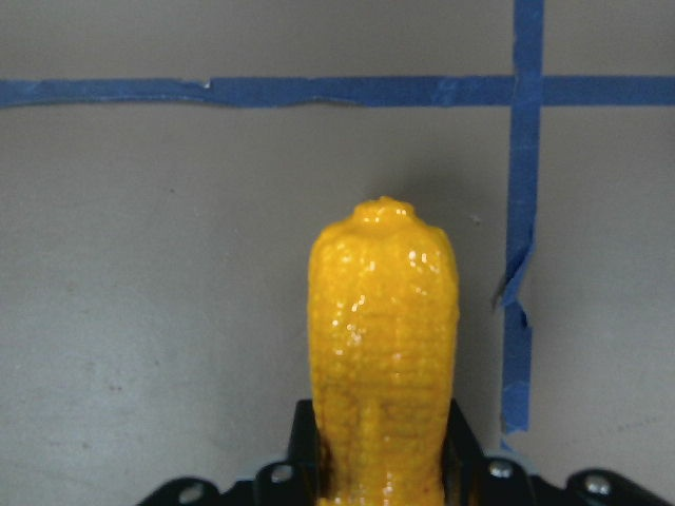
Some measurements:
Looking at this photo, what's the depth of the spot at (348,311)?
about 12.9 cm
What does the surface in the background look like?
It is a plain, smooth grey surface with a few small marks and strips of blue tape on it.
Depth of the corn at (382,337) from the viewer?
about 12.8 cm
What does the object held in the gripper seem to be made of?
It seems to be made of shiny plastic or rubber.
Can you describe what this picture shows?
A gripper with black fingers holds a glossy yellow toy ear of corn above a grey surface marked with crossing lines of blue tape.
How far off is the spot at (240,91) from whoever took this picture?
about 16.0 cm
